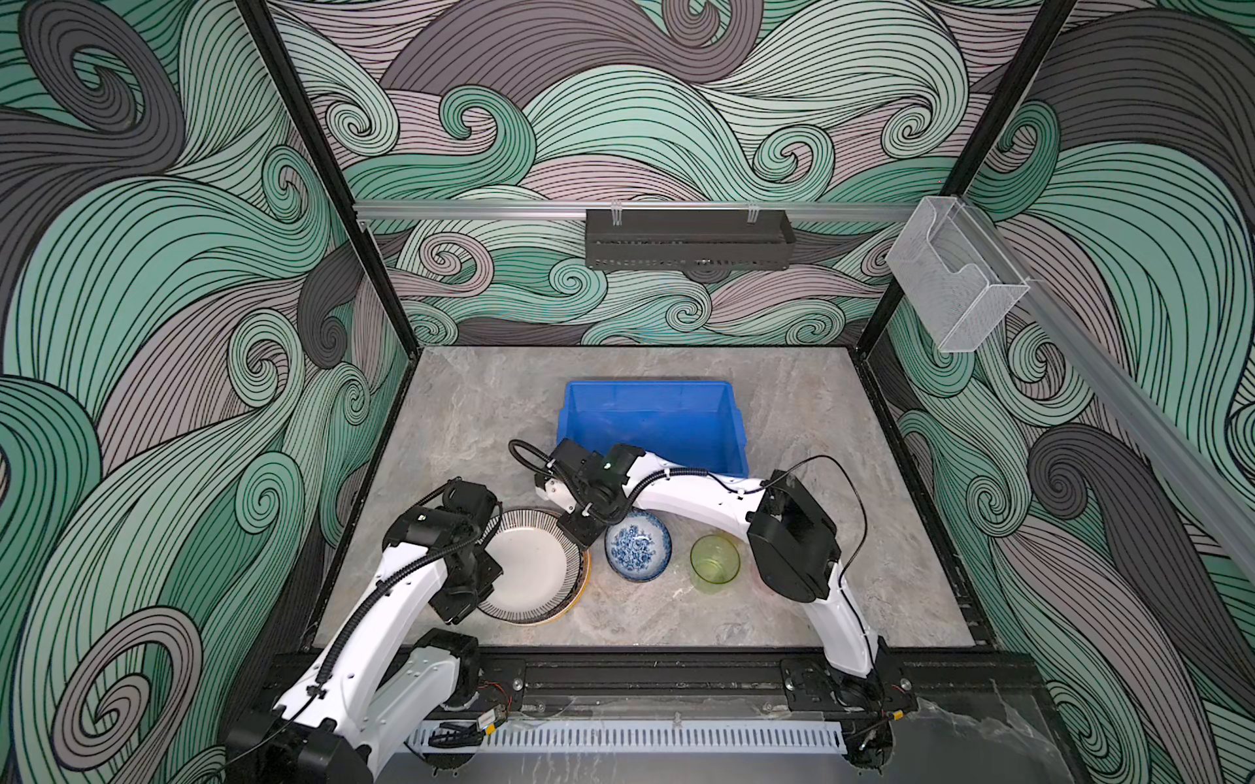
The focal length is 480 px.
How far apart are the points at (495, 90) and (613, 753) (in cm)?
107.3
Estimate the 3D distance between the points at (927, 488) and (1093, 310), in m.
0.481
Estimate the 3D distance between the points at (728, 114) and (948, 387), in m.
0.695
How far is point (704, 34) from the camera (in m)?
0.760
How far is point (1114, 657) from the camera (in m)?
0.650
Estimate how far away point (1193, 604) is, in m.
0.561
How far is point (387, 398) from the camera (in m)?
1.169
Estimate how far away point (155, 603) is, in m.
0.581
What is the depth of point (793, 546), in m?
0.508
